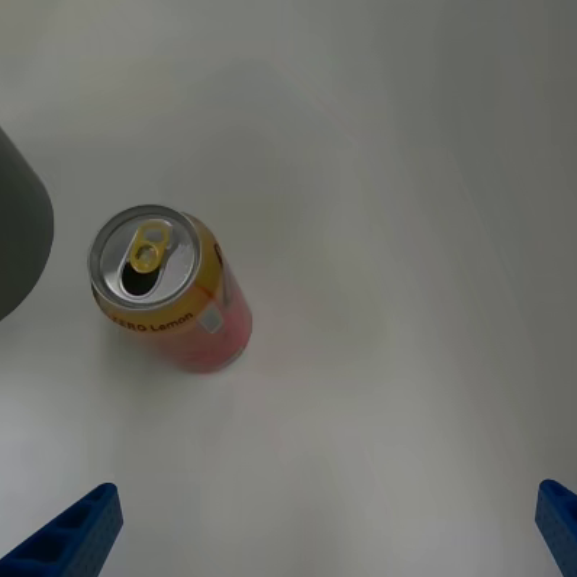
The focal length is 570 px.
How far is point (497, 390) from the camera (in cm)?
37.3
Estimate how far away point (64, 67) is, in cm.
44.9
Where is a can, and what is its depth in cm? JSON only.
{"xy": [174, 283], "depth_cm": 26.5}
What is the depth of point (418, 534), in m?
0.35
